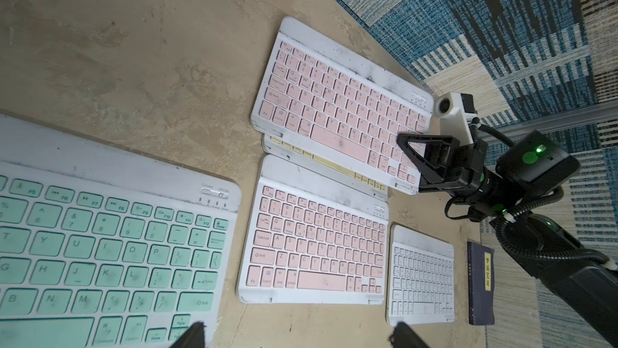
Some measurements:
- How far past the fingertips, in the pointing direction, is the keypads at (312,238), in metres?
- 0.166 m.
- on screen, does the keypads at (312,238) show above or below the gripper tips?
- Above.
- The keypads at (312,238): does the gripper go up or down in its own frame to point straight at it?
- Down.
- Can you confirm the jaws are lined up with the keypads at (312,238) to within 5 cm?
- No.
